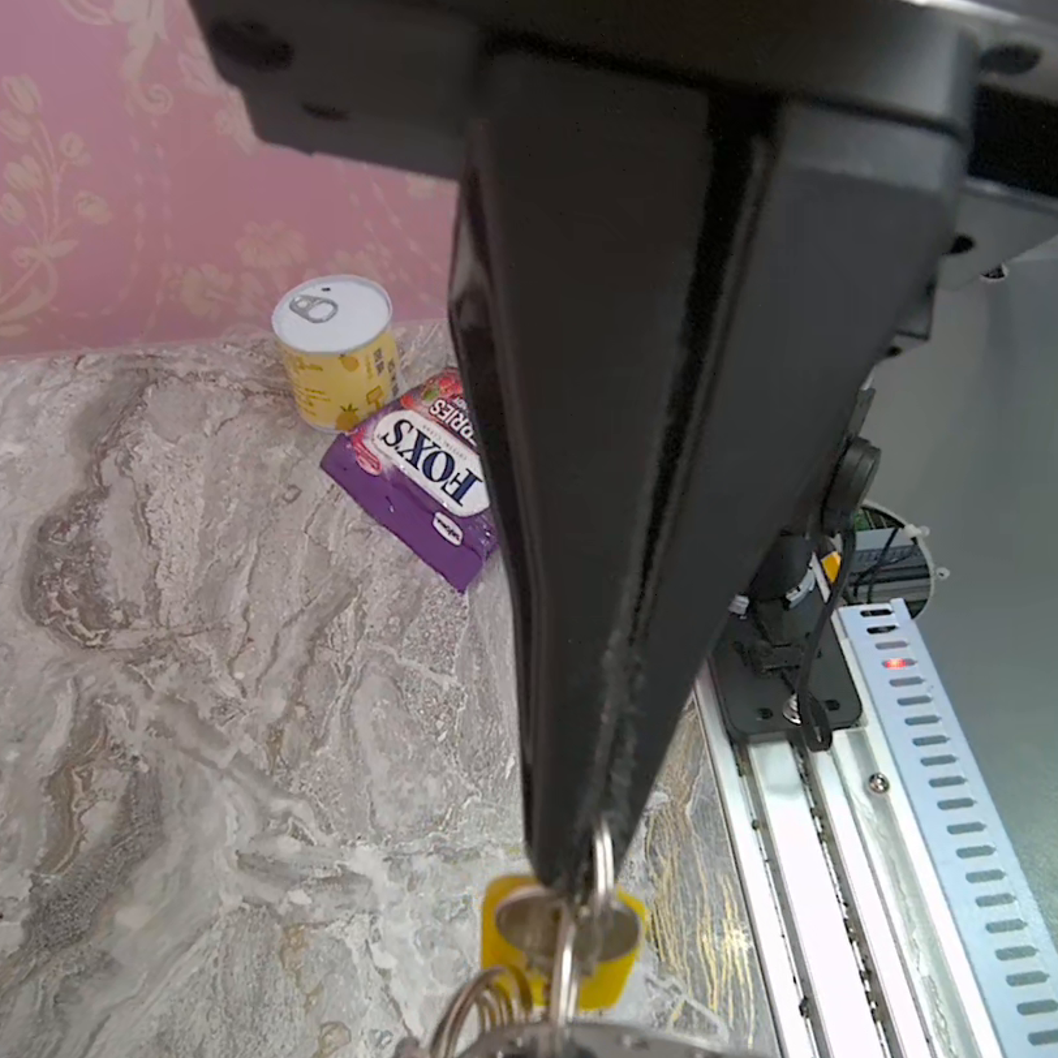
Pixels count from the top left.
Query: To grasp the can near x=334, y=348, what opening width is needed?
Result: I'd say 67 millimetres.
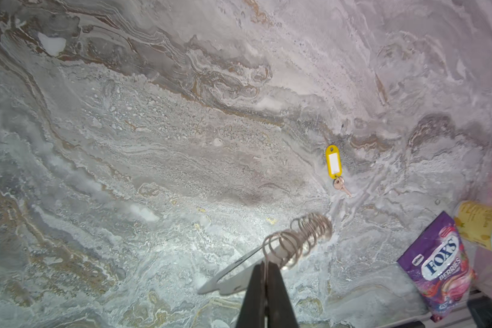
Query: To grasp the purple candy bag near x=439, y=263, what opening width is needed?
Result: I'd say 116 millimetres.
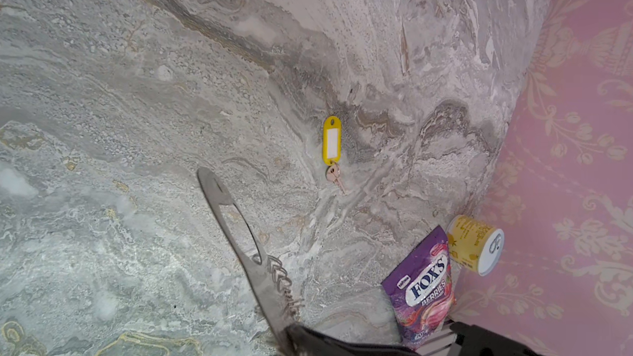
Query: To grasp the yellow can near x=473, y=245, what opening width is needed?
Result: I'd say 87 millimetres.
